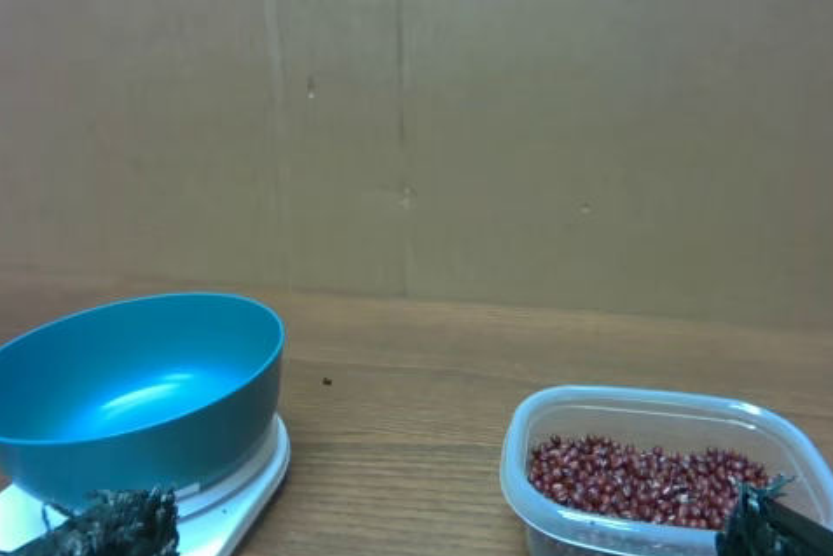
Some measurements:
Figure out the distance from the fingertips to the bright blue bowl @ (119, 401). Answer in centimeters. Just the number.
36.3
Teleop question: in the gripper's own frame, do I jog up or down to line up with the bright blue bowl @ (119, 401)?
down
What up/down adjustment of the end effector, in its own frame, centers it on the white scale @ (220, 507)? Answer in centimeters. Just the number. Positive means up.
-16.2
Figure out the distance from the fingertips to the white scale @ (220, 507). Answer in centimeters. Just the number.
27.2
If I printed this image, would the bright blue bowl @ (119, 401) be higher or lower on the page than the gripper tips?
higher
